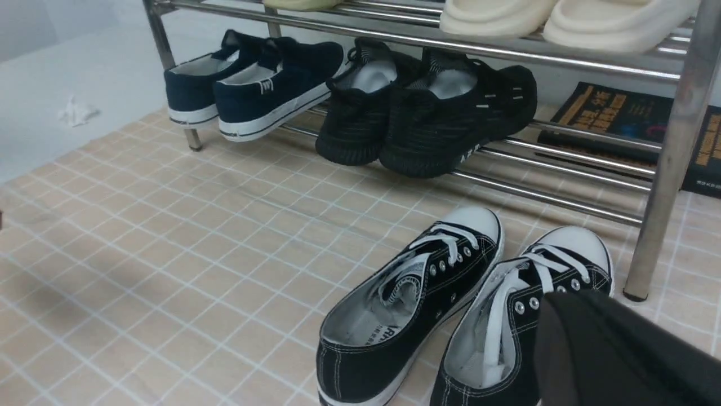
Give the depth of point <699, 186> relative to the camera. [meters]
0.630 m

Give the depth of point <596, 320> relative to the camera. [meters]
0.095 m

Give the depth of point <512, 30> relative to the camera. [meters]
0.467 m

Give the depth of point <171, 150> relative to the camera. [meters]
0.823 m

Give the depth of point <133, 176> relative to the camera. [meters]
0.765 m

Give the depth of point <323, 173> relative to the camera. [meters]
0.729 m

